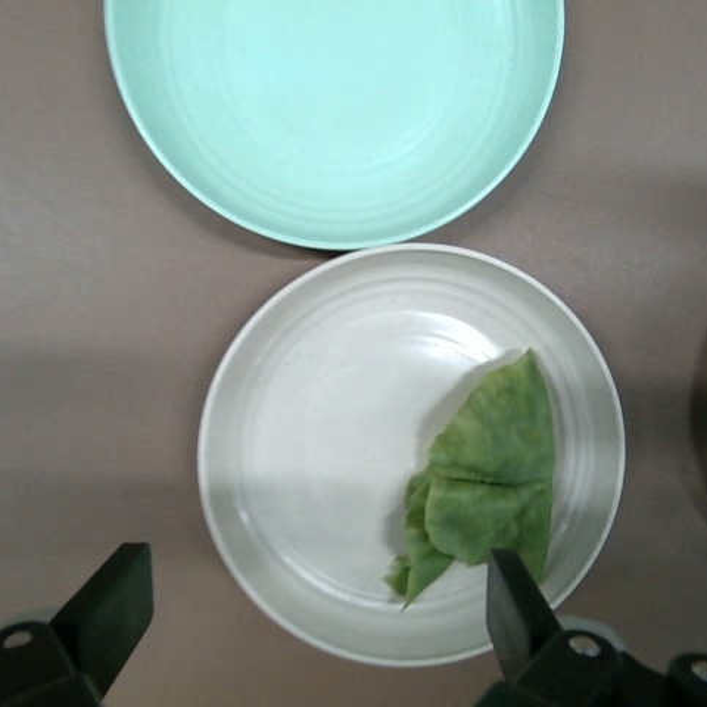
For horizontal centring in the photo, must the lettuce @ (485, 479) travel left or right? -> Left
The lettuce @ (485, 479) stays where it is. Does the beige plate @ (323, 398) need to be moved left or right to reach it? -> Right
